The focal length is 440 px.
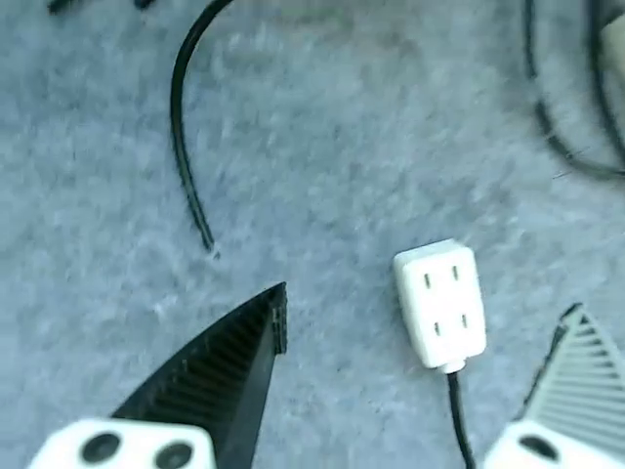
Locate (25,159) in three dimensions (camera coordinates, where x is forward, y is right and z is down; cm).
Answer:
(17.3, -11.3, -3.0)

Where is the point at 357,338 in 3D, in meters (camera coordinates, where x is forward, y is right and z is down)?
(0.199, 0.020, 0.046)

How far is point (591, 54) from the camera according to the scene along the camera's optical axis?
0.171 metres

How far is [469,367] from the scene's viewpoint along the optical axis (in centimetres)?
20.6

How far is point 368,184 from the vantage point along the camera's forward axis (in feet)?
0.594

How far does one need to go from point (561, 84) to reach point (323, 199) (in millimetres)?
103

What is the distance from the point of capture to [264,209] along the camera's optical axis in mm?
183

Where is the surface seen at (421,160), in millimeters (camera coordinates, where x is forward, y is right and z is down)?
(179, 44, -31)

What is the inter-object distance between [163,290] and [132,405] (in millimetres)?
110

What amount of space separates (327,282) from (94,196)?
0.335 feet

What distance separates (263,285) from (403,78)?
0.102m

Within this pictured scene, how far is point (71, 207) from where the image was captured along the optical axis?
179 millimetres

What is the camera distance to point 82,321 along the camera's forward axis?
0.626 feet

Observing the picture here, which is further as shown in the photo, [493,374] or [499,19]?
[493,374]

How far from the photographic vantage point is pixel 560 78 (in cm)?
17.3

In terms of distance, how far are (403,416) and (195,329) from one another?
0.348ft

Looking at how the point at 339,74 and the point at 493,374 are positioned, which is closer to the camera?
the point at 339,74

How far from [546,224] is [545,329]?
0.050 metres

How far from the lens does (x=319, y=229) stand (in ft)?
0.608

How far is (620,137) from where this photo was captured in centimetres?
18.0

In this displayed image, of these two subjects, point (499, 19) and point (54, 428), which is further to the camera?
point (54, 428)
